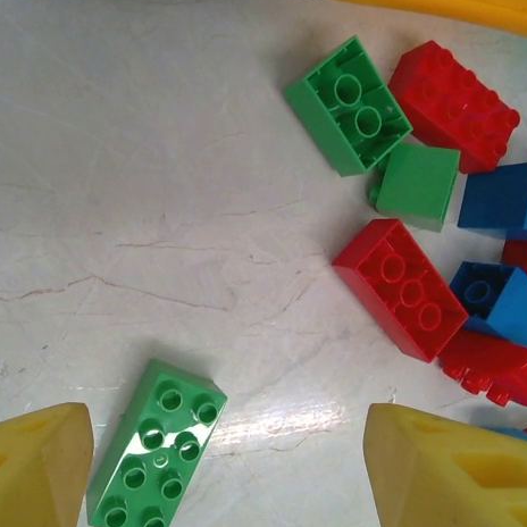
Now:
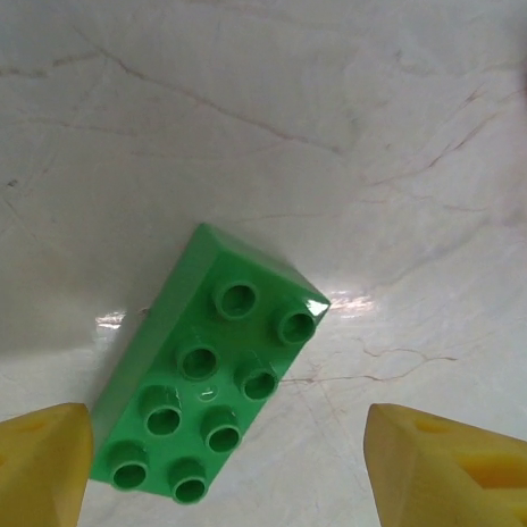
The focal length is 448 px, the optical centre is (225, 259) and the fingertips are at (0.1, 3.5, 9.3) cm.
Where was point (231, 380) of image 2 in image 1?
[173, 449]
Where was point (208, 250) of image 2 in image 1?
[154, 372]
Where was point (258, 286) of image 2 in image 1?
[182, 391]
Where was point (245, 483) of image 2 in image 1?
out of view
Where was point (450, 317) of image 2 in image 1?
[319, 402]
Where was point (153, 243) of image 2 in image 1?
[124, 373]
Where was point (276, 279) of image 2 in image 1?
[194, 385]
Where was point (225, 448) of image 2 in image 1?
[174, 495]
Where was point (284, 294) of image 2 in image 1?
[199, 393]
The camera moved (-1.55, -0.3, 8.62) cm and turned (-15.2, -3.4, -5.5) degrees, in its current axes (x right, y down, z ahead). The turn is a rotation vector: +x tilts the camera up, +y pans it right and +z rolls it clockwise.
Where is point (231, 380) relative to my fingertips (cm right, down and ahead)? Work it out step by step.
Match in image 1: (173, 449)
Lens distortion: small
Corrected for the turn = (173, 449) rotated by (15.2, 3.4, 5.5) degrees = (191, 316)
Shift in y = 316 − 380 = -64 px
Pixels from centre = 316 − 259 = 57 px
Depth = (focal length × move down − pixels from centre × move ahead) / shift = (448 × (-0.3) − 57 × 8.62) / (-64) = (-134.4 − 491.34) / (-64) = -625.74 / (-64) = 9.8 cm
Right of the camera = (x − centre x) × depth / focal length = (231 − 225) × 9.8 / 448 = 0.1 cm
Down from the camera = (y − centre y) × depth / focal length = (380 − 259) × 9.8 / 448 = 2.6 cm
From the fingertips = (right, down, depth) − fingertips = (0.1, 2.6, 9.8) − (0.1, 3.5, 9.3) = (0.0, -0.9, 0.5) cm
Between the fingers? maybe
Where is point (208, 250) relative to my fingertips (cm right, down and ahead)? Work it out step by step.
Match in image 1: (154, 372)
Lens distortion: small
Corrected for the turn = (154, 372) rotated by (15.2, 3.4, 5.5) degrees = (178, 245)
Shift in x = 178 − 208 = -30 px
Pixels from centre = 178 − 225 = -47 px
Depth = (focal length × move right − pixels from centre × move ahead) / shift = (448 × (-1.55) − (-47) × 8.62) / (-30) = (-694.4 − (-405.14)) / (-30) = -289.26 / (-30) = 9.6 cm
Right of the camera = (x − centre x) × depth / focal length = (208 − 225) × 9.6 / 448 = -0.4 cm
Down from the camera = (y − centre y) × depth / focal length = (250 − 259) × 9.6 / 448 = -0.2 cm
From the fingertips = (right, down, depth) − fingertips = (-0.4, -0.2, 9.6) − (0.1, 3.5, 9.3) = (-0.5, -3.7, 0.3) cm
Between the fingers? no
